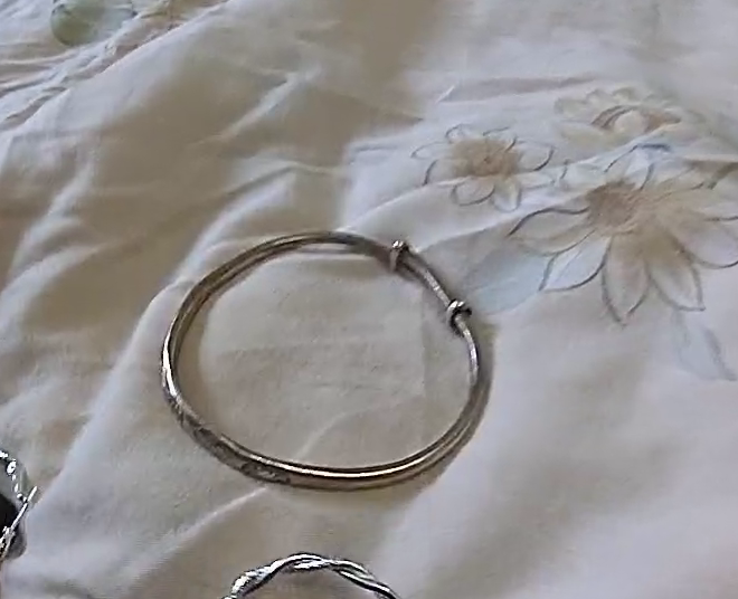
the point at (518,304) observed depth = 15.4 centimetres.
farther item, the point at (474,436) vs the point at (162,230) = The point at (162,230).
the point at (646,424) z distance from camera = 12.5 centimetres.
the point at (474,436) distance from the point at (254,131) = 11.7 centimetres.
depth reading for the point at (387,178) = 19.1 centimetres.
